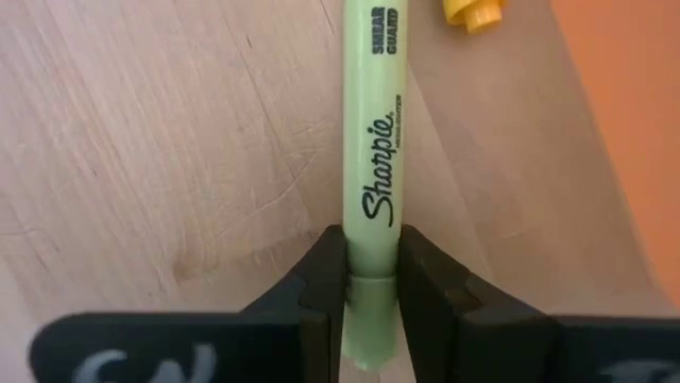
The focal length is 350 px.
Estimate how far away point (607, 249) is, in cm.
11.3
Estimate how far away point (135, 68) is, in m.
0.10
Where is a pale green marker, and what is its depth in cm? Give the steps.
Location: (371, 182)
Edge pixels: (343, 185), (402, 185)
Apparent size = 402 - 343 = 59 px
Real size ≈ 1.6 cm
Distance = focal length · real size / apparent size = 350 · 1.6 / 59 = 9.5 cm
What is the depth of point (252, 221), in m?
0.11
